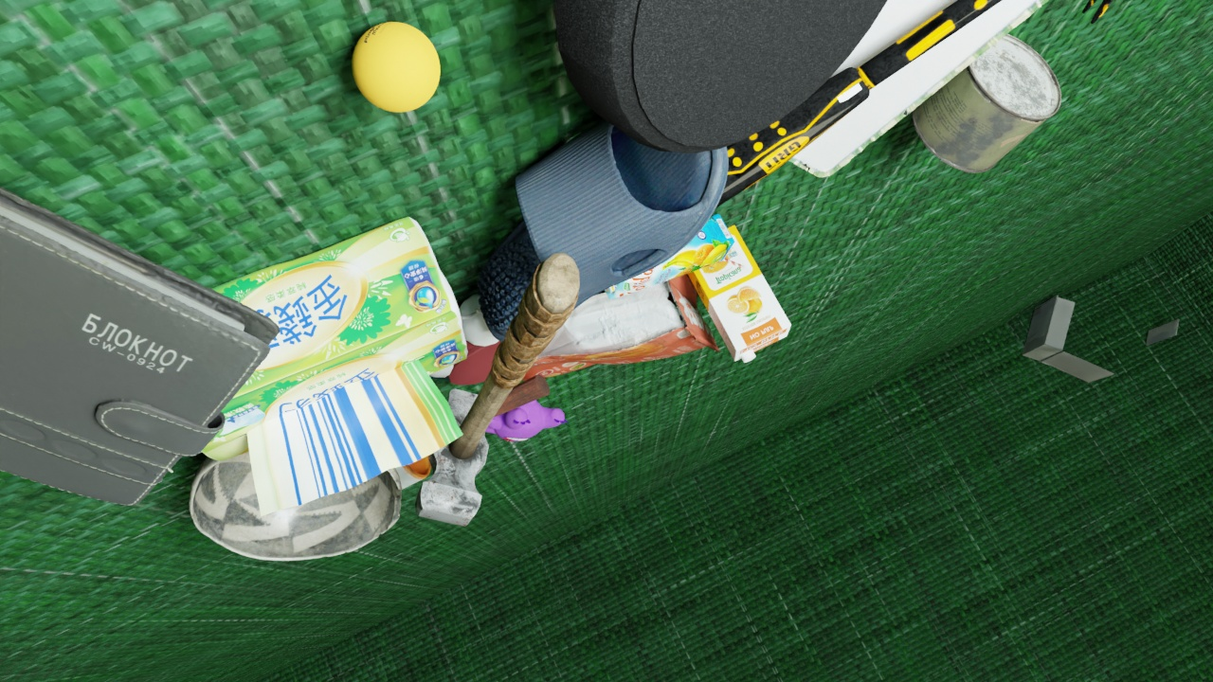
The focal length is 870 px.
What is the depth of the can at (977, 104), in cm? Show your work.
Opposite edges: (934, 154), (1046, 61)
Real size across the view ≈ 12.2 cm
Size in pixels = √((1046 − 934)² + (154 − 61)²) = 146 px
Distance from the camera = focal length × real size ÷ size in pixels = 870 × 12.2 ÷ 146 = 72.7 cm
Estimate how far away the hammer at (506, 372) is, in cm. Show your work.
Opposite edges: (559, 253), (432, 520)
Real size across the view ≈ 21.4 cm
Size in pixels = √((559 − 432)² + (520 − 253)²) = 296 px
Distance from the camera = focal length × real size ÷ size in pixels = 870 × 21.4 ÷ 296 = 62.9 cm
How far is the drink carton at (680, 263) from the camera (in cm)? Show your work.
Opposite edges: (610, 298), (723, 220)
Real size across the view ≈ 12.5 cm
Size in pixels = √((723 − 610)² + (298 − 220)²) = 137 px
Distance from the camera = focal length × real size ÷ size in pixels = 870 × 12.5 ÷ 137 = 79.4 cm
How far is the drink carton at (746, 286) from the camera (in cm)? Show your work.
Opposite edges: (728, 229), (787, 335)
Real size across the view ≈ 11.9 cm
Size in pixels = √((787 − 728)² + (335 − 229)²) = 121 px
Distance from the camera = focal length × real size ÷ size in pixels = 870 × 11.9 ÷ 121 = 85.6 cm
